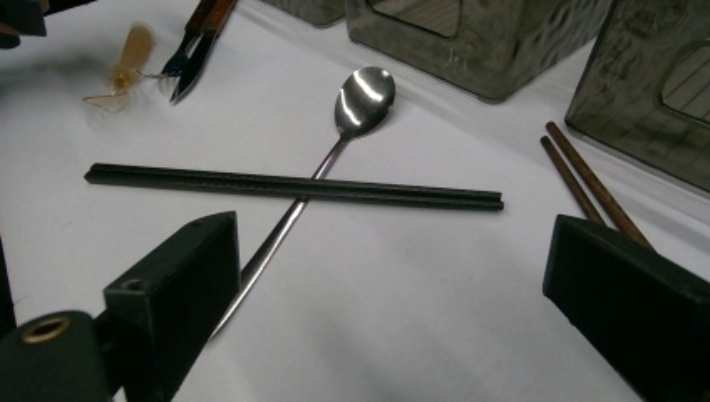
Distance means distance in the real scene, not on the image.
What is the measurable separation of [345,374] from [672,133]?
175 millimetres

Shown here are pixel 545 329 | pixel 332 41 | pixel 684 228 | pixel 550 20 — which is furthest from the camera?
pixel 332 41

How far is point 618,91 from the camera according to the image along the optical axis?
170 millimetres

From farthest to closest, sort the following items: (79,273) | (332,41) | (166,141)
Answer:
1. (332,41)
2. (166,141)
3. (79,273)

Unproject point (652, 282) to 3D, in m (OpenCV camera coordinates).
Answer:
(0.052, 0.014, 0.063)

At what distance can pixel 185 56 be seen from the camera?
1.025 ft

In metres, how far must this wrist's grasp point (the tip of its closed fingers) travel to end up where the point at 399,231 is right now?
0.061

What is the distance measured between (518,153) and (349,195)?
0.094m

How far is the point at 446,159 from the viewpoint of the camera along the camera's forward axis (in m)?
0.198

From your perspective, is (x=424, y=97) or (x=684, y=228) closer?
(x=684, y=228)

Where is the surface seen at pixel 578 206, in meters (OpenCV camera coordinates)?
(0.104, 0.003, 0.168)

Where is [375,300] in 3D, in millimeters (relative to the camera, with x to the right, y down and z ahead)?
(9, 41, 150)

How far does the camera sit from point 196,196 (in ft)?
0.670

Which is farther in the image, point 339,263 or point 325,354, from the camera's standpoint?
point 339,263

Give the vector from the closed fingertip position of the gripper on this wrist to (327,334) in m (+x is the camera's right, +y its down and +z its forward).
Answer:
(-0.020, 0.046, 0.031)

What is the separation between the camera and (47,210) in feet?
0.697

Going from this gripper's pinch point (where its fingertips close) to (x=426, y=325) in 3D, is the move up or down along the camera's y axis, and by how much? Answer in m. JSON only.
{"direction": "down", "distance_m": 0.042}

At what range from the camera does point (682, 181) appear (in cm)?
17.0

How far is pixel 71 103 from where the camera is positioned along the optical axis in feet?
0.960

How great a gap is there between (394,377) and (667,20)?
0.174 m

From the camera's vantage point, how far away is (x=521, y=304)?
0.463ft

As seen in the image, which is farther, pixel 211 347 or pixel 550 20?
pixel 550 20

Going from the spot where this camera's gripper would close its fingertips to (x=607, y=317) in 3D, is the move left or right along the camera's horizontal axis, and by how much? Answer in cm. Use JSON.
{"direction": "right", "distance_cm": 4.3}

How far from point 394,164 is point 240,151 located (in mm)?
96

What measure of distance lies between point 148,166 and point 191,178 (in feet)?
0.113

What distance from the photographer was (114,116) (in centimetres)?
27.1
